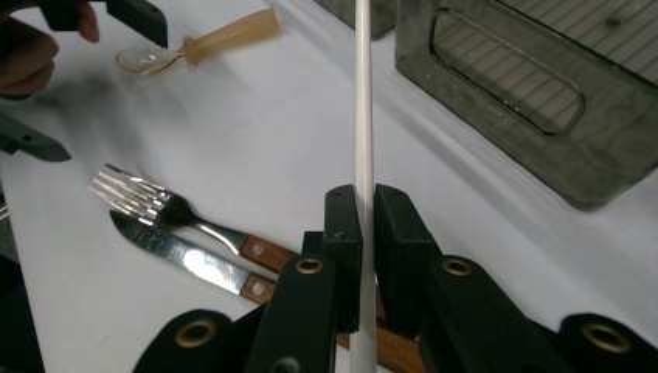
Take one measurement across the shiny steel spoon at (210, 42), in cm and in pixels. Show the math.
Real span ≈ 12.6 cm
Edge pixels: (123, 68), (277, 23)
Span in the image = √((277 - 123)² + (68 - 23)²) = 160 px
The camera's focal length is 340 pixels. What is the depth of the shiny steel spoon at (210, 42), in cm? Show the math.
Depth = focal length · real span / span in the image = 340 · 12.6 / 160 = 26.8 cm
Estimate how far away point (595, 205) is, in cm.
16.3
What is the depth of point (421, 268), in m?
0.068
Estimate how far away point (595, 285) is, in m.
0.153
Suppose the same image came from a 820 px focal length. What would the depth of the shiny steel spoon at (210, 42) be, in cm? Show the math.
Depth = focal length · real span / span in the image = 820 · 12.6 / 160 = 64.6 cm
